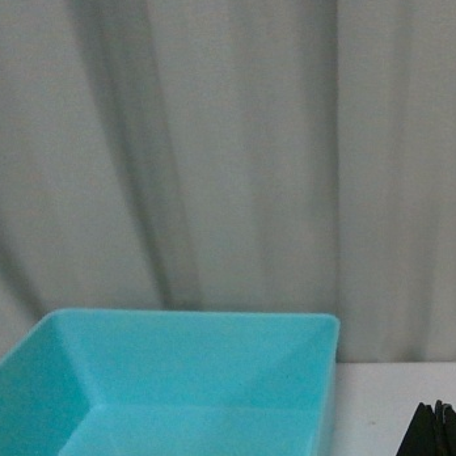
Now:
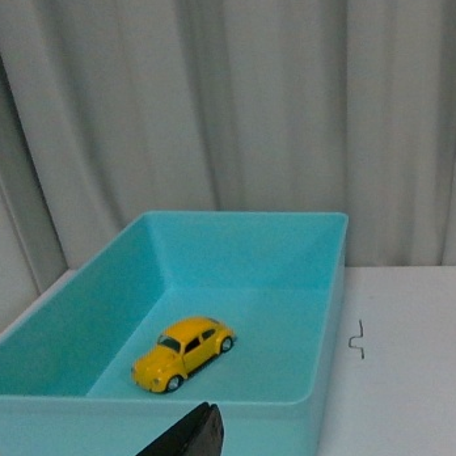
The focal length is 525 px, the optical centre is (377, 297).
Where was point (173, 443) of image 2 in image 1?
on the gripper
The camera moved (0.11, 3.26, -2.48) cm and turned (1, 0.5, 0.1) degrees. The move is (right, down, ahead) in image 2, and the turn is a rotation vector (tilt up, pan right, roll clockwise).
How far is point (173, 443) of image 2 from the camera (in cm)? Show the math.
Same point in image 1: it moves with the camera, so can't triangulate
Depth by eye ≈ 8.5 cm
